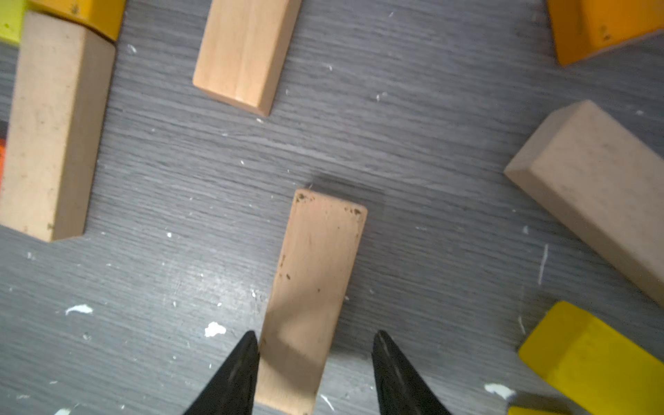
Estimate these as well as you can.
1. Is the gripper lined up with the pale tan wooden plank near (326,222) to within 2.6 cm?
No
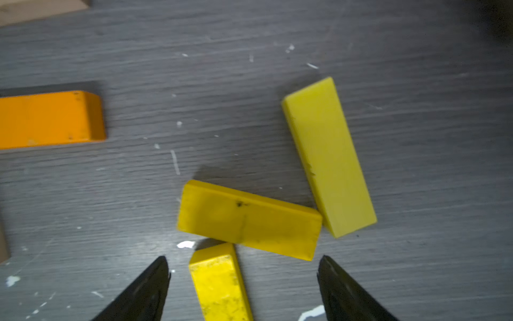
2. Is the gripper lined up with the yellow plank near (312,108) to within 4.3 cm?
No
